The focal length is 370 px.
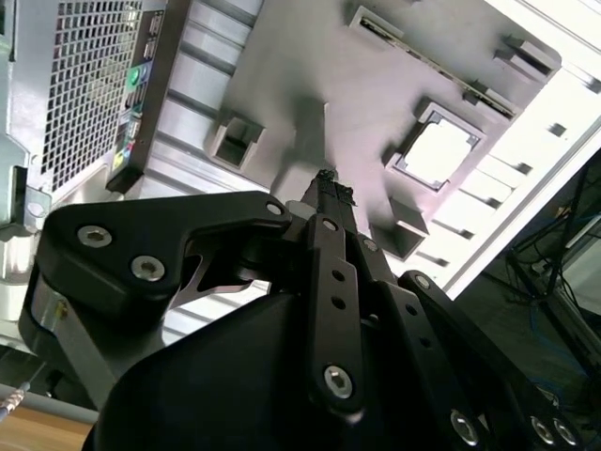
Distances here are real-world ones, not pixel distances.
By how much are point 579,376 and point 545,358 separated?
233 mm

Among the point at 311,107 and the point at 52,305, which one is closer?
the point at 52,305

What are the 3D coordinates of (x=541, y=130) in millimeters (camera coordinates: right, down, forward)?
(206, -79, 313)

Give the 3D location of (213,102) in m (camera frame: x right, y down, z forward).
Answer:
(-0.071, -0.101, 0.312)

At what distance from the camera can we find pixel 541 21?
27.0cm

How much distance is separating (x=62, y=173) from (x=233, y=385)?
0.208 metres

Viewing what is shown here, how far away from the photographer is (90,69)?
0.198 meters

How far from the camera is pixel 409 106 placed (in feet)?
0.988

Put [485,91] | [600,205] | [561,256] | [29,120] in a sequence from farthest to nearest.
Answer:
[600,205] → [561,256] → [485,91] → [29,120]

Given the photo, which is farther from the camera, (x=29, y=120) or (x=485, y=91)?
(x=485, y=91)

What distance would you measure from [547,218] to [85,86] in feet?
4.805

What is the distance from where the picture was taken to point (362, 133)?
31.5 centimetres

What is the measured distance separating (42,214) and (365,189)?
24.7 cm

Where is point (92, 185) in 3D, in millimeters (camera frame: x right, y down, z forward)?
(-148, -27, 266)

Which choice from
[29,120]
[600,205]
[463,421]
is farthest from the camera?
[600,205]

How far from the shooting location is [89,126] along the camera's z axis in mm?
224

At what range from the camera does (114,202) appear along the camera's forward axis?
84 millimetres

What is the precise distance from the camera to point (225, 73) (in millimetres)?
300

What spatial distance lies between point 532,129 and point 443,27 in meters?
0.120

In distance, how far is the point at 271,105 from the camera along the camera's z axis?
306 millimetres

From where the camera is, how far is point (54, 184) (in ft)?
0.692

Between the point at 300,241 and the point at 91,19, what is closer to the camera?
the point at 300,241

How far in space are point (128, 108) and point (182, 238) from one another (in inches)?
9.01
